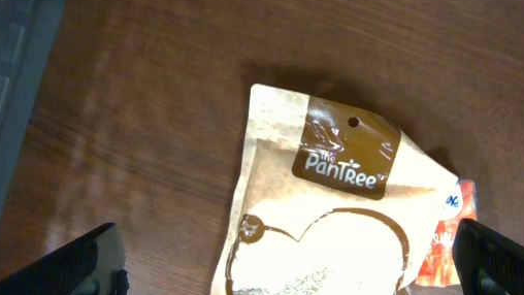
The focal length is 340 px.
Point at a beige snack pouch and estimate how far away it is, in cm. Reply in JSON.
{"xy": [341, 191], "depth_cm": 24.5}
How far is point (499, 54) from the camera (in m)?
0.270
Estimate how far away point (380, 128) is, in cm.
23.6
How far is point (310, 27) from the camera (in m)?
0.275
